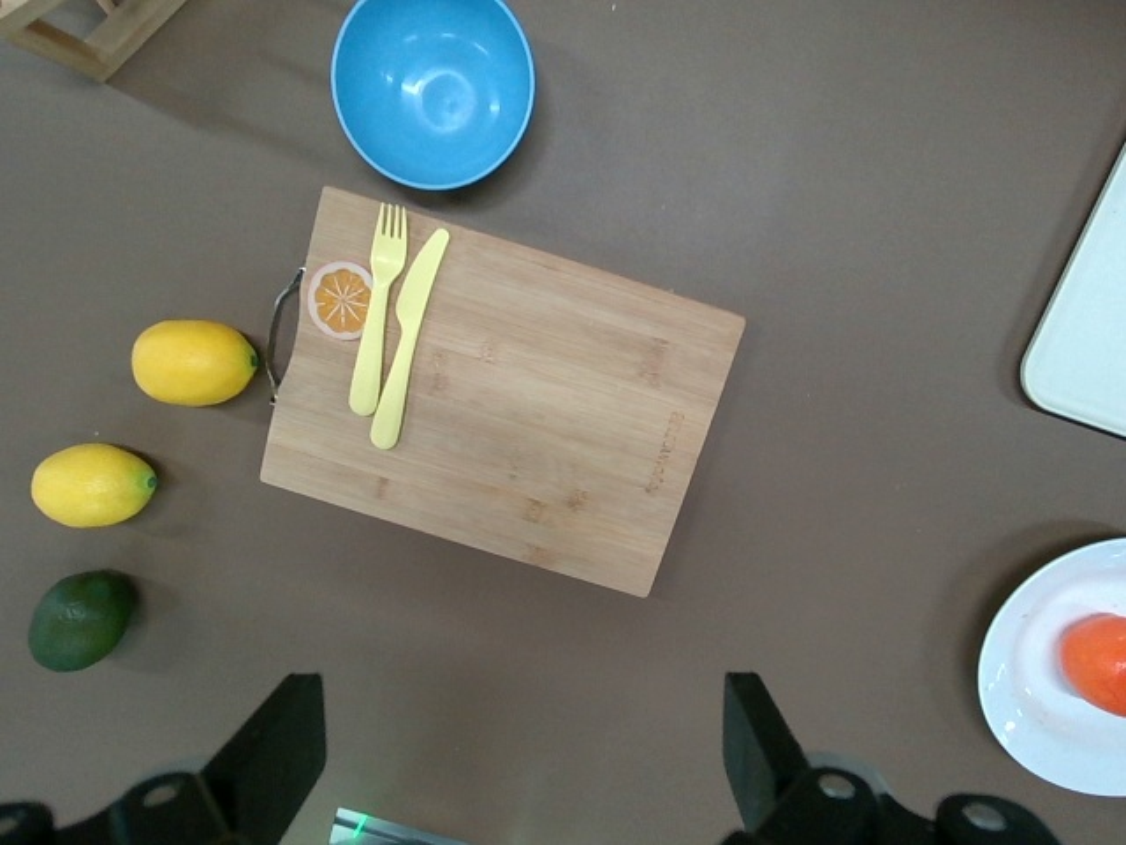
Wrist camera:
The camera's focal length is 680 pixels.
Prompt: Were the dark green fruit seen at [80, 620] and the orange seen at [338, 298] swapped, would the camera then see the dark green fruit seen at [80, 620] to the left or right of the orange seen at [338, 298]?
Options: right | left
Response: right

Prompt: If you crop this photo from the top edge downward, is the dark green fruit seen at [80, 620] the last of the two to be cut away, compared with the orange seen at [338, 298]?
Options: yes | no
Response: yes

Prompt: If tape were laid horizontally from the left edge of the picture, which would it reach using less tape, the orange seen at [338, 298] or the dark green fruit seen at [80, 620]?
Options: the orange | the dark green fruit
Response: the dark green fruit

